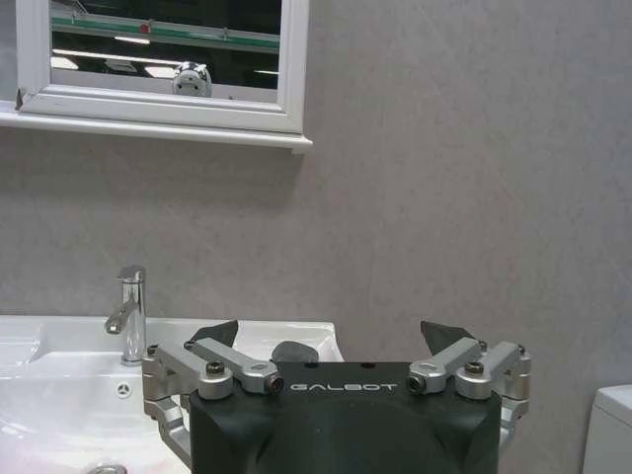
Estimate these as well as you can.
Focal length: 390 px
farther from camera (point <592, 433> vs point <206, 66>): point <592, 433>
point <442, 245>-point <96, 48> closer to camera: point <96, 48>
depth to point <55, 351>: 76.7 centimeters
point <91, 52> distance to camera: 67.0 centimeters
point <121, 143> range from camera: 76.9 centimeters
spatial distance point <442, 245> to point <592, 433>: 61.5 centimeters
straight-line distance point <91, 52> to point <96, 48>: 1.1 centimeters
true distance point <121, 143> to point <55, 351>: 43.6 centimeters
